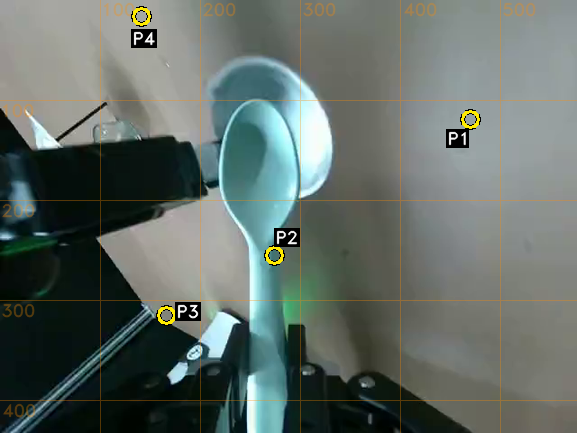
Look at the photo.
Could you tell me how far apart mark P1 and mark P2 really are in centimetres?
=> I'd say 21.3 centimeters.
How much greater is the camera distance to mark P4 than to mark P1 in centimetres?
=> My estimate is 14.9 centimeters.
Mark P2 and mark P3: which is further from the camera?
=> It's mark P3.
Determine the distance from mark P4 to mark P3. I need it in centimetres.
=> They're about 84.0 centimeters apart.
